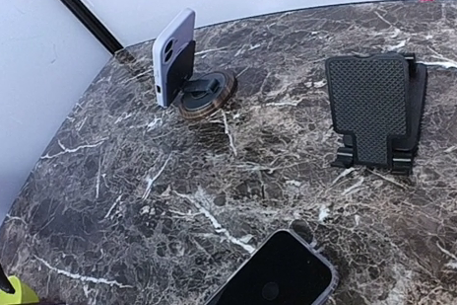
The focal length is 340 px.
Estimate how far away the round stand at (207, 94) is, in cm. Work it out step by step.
Physical size ≈ 9.2 cm
Edge pixels: (184, 118), (230, 72)
Size in pixels = √((230 - 184)² + (118 - 72)²) = 65 px
Depth = focal length × physical size / size in pixels = 340 × 9.2 / 65 = 48.1 cm
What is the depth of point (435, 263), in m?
0.21
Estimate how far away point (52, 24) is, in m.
0.72
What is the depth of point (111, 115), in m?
0.60
